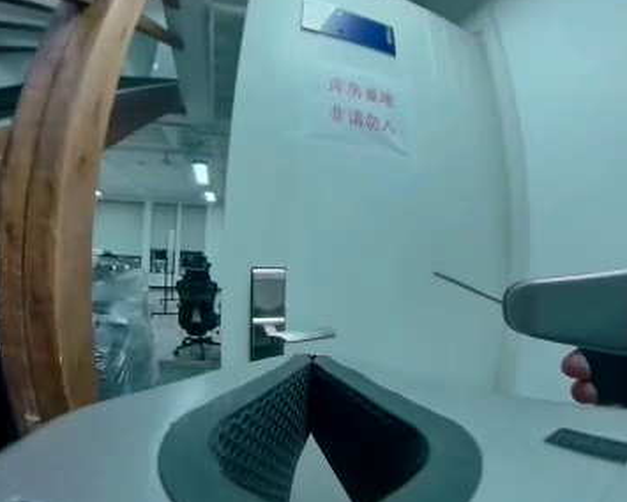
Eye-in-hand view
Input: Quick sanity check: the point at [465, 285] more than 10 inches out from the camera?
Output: yep
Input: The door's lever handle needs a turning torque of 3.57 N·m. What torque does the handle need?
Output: 3.57 N·m
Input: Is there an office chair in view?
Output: Yes, there is a black office chair in the room beyond the door.
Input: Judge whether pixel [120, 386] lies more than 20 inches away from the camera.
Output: yep
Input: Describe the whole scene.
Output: A white door with a silver lever handle, a blue plate and a paper sign with red Chinese characters stands open, with a wooden post to its left. Beyond it is a room with ceiling lights, a black office chair and something wrapped in clear plastic. In the foreground are dark gripper jaws, and on the right a grey device with a thin rod and some fingertips can be seen.
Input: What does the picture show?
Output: A gripper camera's view of an open white door with a metal handle and a sign in red Chinese characters, with an office-like room beyond it.
